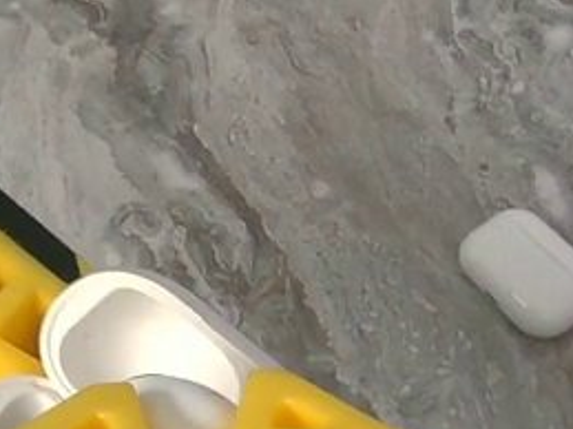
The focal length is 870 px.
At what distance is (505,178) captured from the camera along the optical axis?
459mm

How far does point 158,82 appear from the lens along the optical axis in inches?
20.43

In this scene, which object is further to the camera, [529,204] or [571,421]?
[529,204]

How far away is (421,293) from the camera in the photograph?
0.427m

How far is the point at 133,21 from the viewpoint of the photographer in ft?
1.810

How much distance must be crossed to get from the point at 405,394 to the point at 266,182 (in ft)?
0.440

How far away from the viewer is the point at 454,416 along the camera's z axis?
394mm

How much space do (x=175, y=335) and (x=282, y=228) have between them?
339mm

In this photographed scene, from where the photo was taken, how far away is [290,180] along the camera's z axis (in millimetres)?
471

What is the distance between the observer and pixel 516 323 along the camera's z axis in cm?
40.8

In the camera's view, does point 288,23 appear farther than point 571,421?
Yes

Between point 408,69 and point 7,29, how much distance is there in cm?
26.7

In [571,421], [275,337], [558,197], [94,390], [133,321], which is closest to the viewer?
[94,390]

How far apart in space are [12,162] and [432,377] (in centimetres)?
26.1

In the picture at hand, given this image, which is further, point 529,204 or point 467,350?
point 529,204

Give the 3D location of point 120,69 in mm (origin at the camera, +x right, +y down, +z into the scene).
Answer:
(-104, -90, 529)

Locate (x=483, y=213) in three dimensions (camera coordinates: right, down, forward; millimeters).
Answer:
(97, -2, 448)

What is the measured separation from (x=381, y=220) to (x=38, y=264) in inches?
13.04

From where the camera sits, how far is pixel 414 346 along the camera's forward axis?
0.413 metres

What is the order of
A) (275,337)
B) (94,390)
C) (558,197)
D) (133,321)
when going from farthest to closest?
(558,197)
(275,337)
(133,321)
(94,390)

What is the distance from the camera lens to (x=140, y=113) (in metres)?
0.506

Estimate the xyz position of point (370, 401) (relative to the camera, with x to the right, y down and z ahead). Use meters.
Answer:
(0.035, 0.081, 0.400)

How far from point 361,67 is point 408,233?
116 millimetres
